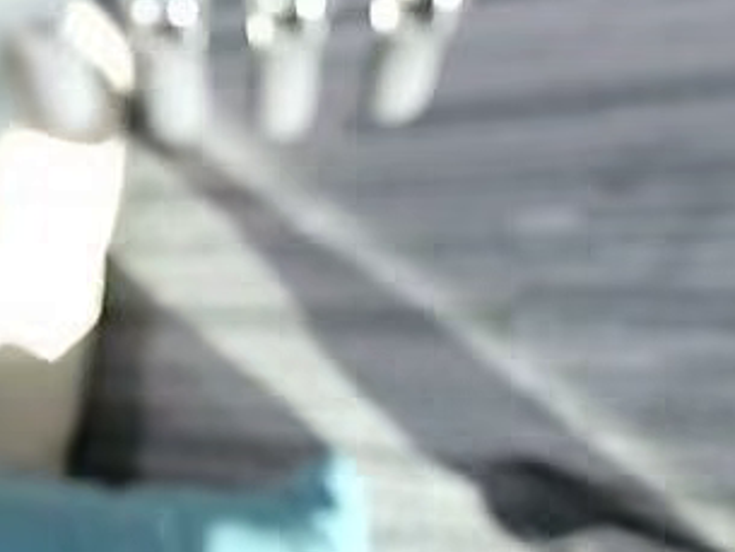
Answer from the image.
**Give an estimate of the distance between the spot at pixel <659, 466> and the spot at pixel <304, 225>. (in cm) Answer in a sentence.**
distance from the spot at pixel <659, 466> to the spot at pixel <304, 225> is roughly 30.9 cm

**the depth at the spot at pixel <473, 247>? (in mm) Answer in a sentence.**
Seen from the camera, the spot at pixel <473, 247> lies at a depth of 599 mm.

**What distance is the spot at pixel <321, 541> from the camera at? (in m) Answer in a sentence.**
The camera is separated from the spot at pixel <321, 541> by 0.492 m.

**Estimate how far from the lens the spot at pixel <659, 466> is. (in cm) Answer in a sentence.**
The camera is separated from the spot at pixel <659, 466> by 54.0 cm.

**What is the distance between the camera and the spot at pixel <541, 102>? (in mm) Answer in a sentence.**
The spot at pixel <541, 102> is at a depth of 606 mm.

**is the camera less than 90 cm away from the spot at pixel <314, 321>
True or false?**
true

